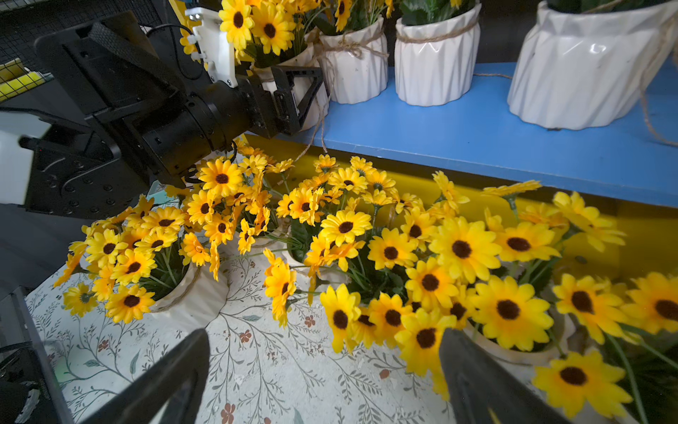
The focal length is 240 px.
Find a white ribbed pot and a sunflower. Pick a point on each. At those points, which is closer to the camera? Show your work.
White ribbed pot: pixel (584, 58), depth ~ 18.0 cm
Sunflower: pixel (514, 317), depth ~ 14.7 cm
Depths: 14.7 < 18.0
Closer: sunflower
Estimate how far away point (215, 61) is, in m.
0.242
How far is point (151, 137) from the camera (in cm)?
19.1
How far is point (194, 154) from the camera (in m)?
0.221
